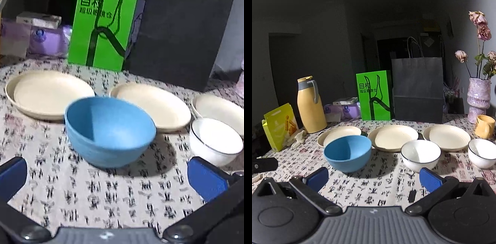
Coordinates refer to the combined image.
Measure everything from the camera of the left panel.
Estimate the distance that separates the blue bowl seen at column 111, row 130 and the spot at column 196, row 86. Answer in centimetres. 44 centimetres.
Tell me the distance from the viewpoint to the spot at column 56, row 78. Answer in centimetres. 63 centimetres.
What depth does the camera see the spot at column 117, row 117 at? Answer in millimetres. 484 millimetres.
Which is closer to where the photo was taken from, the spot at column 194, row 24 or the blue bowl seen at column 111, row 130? The blue bowl seen at column 111, row 130.
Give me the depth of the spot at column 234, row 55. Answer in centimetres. 160 centimetres.
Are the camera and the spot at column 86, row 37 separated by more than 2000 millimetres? No.
